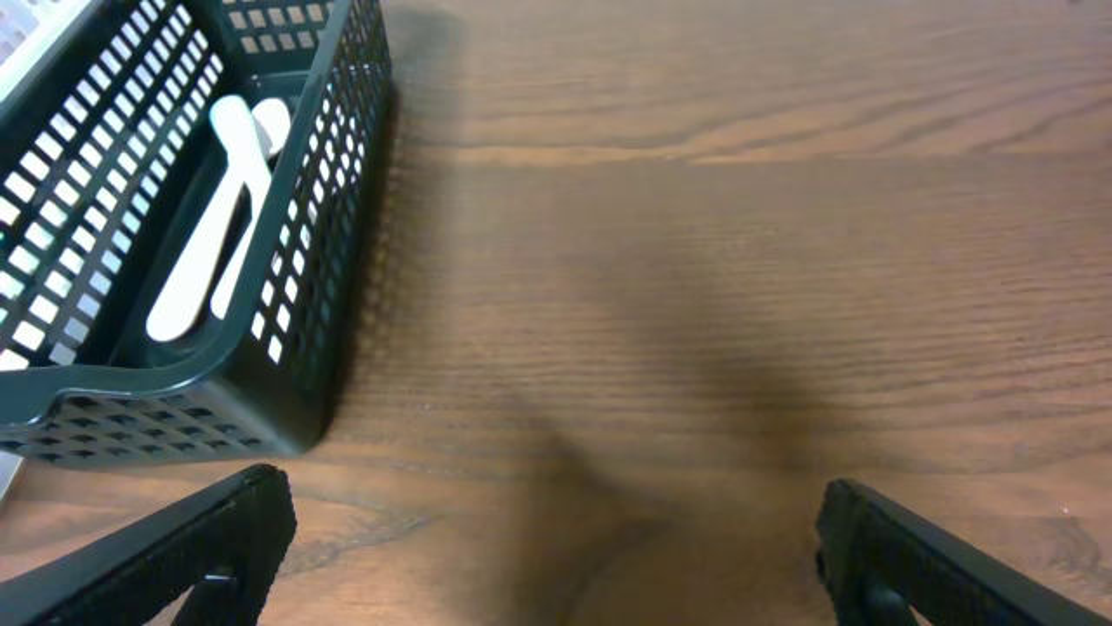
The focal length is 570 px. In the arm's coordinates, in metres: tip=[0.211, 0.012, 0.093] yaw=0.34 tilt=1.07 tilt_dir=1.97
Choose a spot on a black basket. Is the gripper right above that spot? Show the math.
Black basket: at (330, 226)
Spot straight below the gripper: (585, 615)
Offset right in the image ≈ -0.095 m
Offset up in the image ≈ 0.132 m
Image right, in the arm's axes = (cos(yaw), sin(yaw)) = (cos(0.34), sin(0.34)) = (0.943, 0.333)
Image up, in the arm's axes = (-sin(yaw), cos(yaw)) = (-0.333, 0.943)
Move = offset right × image right + offset up × image up = -0.095 × (0.943, 0.333) + 0.132 × (-0.333, 0.943) = (-0.134, 0.093) m
Target = tip + move = (0.211, 0.012) + (-0.134, 0.093) = (0.077, 0.105) m
Distance to move = √((-0.134)² + 0.093²) = 0.163 m
Lined up (within 0.02 m)? 0.163 ≥ 0.02, so no
